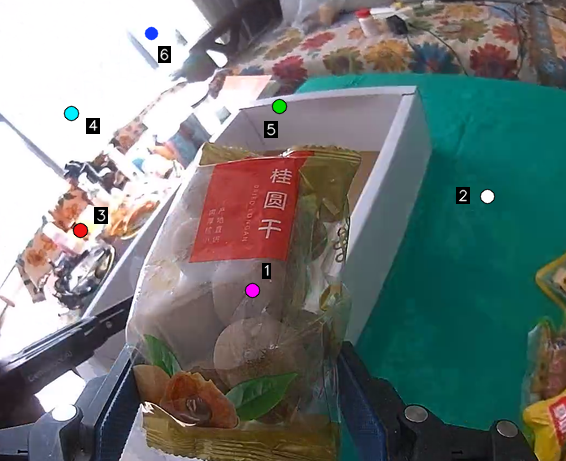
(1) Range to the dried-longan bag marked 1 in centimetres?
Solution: 9.1 centimetres from the camera.
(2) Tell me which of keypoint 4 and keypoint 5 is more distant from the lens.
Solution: Keypoint 4 is deeper.
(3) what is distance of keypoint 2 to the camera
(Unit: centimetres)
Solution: I'd say 35.0 centimetres.
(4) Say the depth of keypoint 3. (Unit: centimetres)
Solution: Estimated at 86.6 centimetres.
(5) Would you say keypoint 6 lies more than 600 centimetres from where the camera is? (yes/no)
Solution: no
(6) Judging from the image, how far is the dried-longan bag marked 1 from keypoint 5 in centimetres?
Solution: Roughly 46.5 centimetres.
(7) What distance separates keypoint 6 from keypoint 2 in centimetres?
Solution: My estimate is 330.3 centimetres.
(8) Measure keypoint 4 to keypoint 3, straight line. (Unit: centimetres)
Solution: That's roughly 241.2 centimetres.
